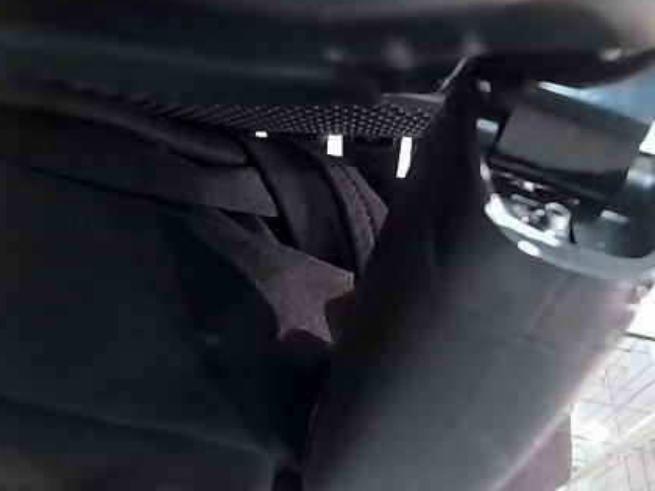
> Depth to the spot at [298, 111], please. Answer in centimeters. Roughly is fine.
9 centimeters
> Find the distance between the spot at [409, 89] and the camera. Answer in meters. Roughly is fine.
0.07 meters
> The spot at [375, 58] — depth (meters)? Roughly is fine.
0.06 meters
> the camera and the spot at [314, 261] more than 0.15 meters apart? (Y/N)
N
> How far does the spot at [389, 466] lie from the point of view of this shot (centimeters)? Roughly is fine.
8 centimeters
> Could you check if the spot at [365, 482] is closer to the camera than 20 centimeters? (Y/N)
Y
